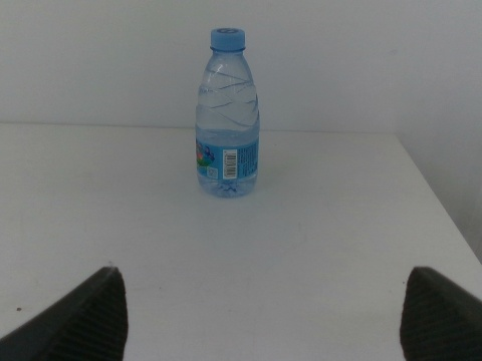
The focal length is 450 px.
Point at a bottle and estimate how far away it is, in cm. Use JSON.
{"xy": [226, 126], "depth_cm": 44.2}
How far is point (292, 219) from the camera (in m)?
0.45
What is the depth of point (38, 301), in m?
0.34
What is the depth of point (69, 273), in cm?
36.7
